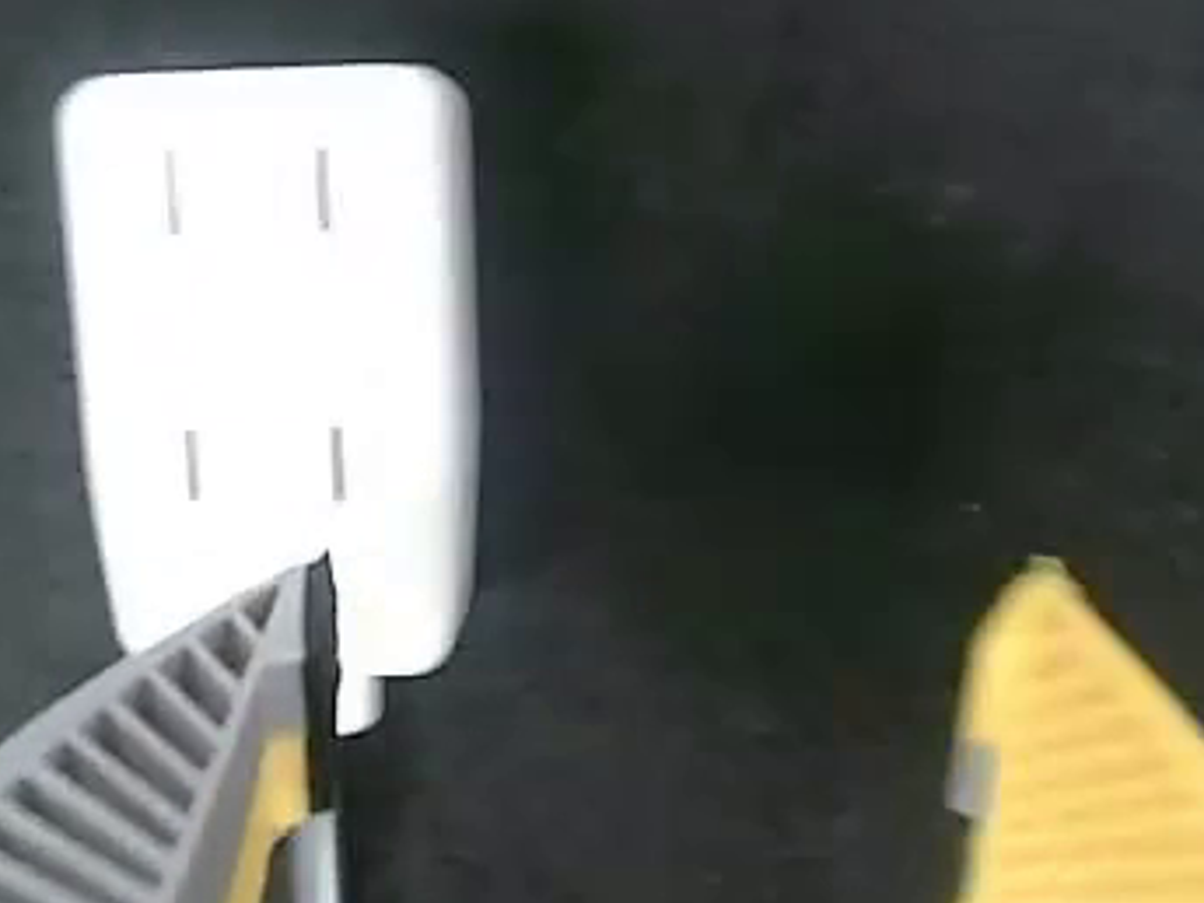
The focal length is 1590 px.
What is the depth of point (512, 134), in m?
0.144
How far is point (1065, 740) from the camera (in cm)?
10.4
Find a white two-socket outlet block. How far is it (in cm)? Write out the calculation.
Position in the image: (267, 215)
Endpoints: (82, 407), (478, 393)
Apparent size = sqrt((478 - 82)^2 + (407 - 393)^2) = 396 px
Actual size: about 3.4 cm
Distance from the camera = focal length * actual size / apparent size = 1590 * 3.4 / 396 = 13.7 cm
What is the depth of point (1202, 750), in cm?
10.2
